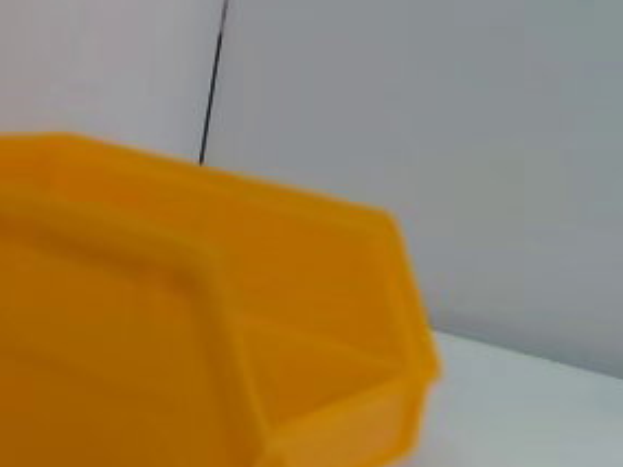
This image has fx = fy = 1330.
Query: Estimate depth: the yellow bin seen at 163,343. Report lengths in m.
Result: ~0.465 m.
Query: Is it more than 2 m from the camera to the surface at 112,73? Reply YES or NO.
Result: NO.
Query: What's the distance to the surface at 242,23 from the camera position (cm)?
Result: ~93.6 cm.
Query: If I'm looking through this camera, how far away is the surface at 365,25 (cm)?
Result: ~90.4 cm.
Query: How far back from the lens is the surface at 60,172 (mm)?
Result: ~635 mm.
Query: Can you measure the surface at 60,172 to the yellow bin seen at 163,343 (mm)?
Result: ~194 mm.
